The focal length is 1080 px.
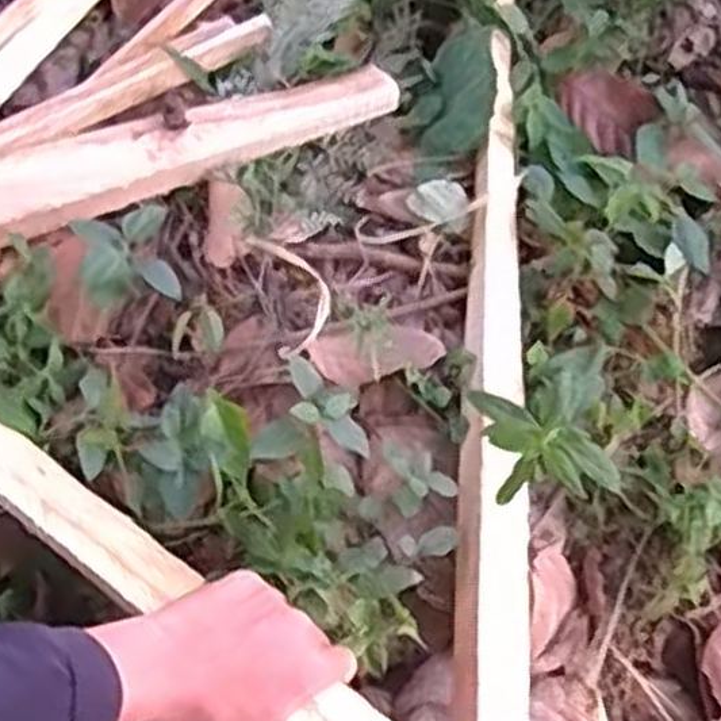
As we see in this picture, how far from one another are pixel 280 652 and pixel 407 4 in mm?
553

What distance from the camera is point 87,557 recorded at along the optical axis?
0.622 metres

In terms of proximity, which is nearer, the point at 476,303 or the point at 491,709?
the point at 491,709

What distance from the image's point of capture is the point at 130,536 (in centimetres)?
64.6

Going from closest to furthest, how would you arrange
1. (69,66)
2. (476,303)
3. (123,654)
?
(123,654) → (476,303) → (69,66)

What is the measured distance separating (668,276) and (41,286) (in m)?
0.443

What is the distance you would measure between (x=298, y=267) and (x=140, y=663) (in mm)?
343

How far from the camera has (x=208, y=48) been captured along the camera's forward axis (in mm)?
845

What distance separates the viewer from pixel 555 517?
741 millimetres

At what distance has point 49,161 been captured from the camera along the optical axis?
80.0 centimetres

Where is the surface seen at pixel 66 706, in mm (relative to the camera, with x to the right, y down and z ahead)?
(-128, 150, 459)

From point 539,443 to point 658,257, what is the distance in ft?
0.741

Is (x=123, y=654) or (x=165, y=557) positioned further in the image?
(x=165, y=557)

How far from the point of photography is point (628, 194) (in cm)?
74.0

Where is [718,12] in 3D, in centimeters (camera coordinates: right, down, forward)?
(30.9, -30.4, 97.1)

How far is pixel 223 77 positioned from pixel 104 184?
13.7 cm

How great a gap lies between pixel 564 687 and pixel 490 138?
1.292ft

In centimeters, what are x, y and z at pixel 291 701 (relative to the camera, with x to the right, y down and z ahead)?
(-3.8, 18.2, 57.6)

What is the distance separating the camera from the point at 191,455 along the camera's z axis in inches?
26.11

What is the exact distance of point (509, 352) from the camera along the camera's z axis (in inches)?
29.14

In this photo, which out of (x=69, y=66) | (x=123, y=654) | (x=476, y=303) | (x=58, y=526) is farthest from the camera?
(x=69, y=66)

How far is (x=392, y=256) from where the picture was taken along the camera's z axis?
796 mm
